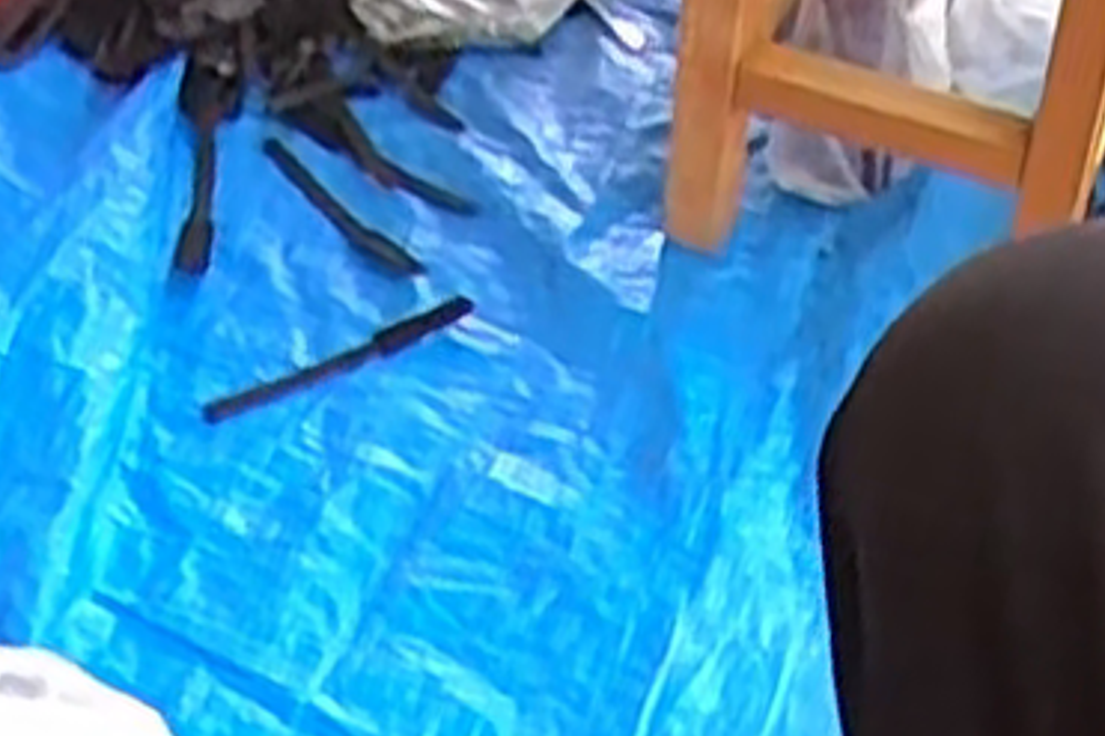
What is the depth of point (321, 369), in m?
0.99
